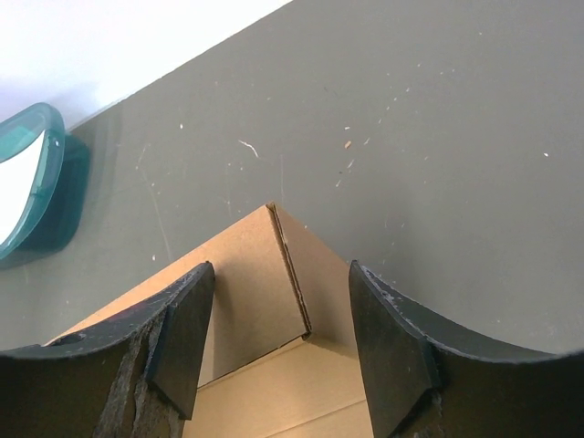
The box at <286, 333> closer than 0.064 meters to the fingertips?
Yes.
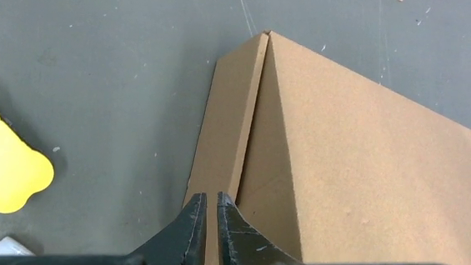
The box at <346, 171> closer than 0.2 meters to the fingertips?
Yes.
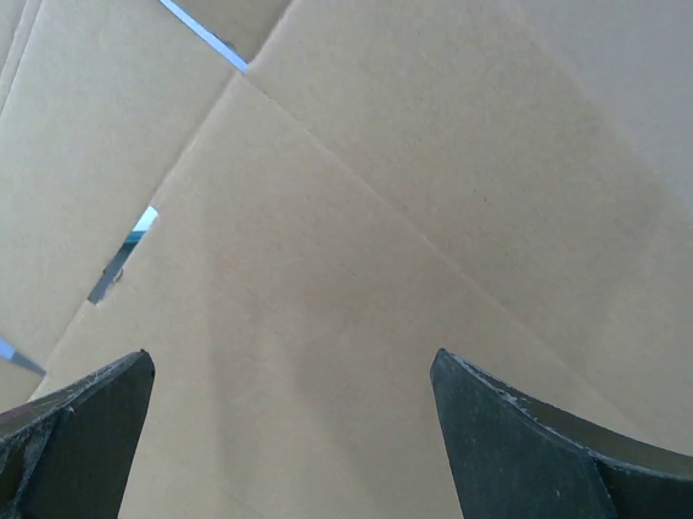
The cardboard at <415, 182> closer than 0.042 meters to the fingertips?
No.
